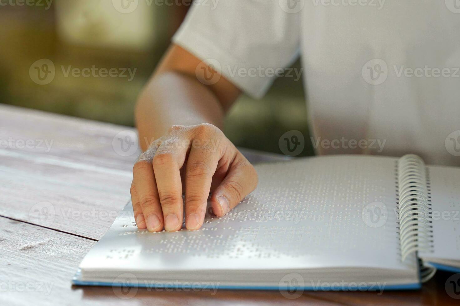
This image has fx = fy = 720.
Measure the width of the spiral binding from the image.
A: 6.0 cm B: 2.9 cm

B

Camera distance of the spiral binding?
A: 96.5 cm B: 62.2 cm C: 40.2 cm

B

